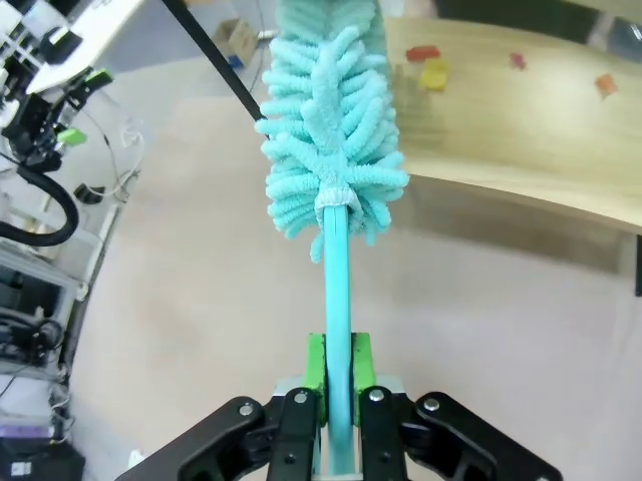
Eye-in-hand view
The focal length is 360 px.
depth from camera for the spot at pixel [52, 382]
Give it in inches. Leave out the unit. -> 60.5
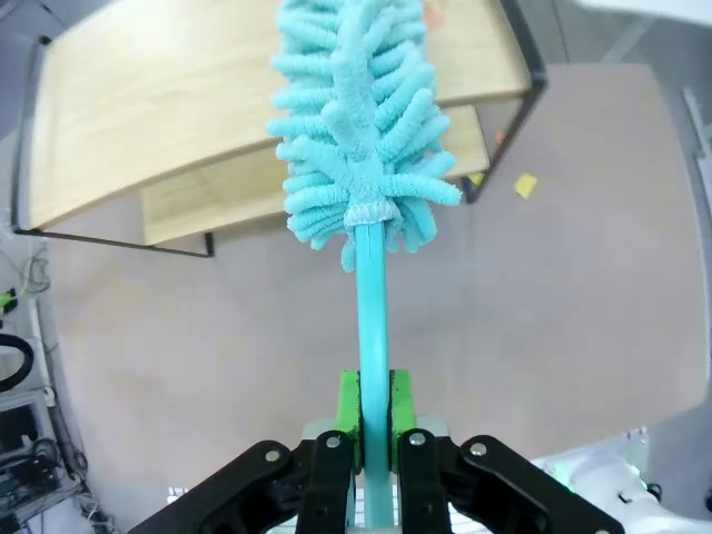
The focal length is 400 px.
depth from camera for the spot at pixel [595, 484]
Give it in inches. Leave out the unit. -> 22.1
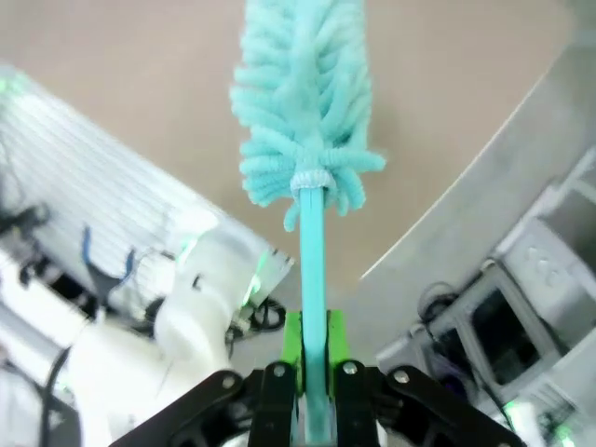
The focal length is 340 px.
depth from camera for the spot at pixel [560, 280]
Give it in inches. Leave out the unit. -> 41.6
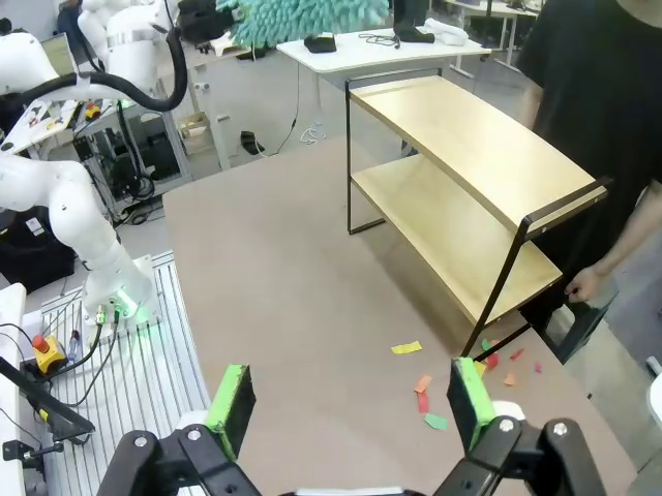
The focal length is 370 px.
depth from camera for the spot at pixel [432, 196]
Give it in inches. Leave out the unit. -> 26.6
